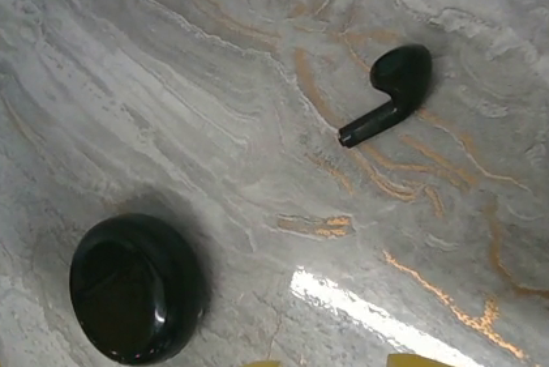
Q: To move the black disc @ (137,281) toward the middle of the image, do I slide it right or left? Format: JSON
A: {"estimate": "right"}
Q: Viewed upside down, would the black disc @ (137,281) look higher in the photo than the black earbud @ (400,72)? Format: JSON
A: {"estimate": "yes"}
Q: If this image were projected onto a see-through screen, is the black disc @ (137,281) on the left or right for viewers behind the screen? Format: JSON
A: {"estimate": "right"}
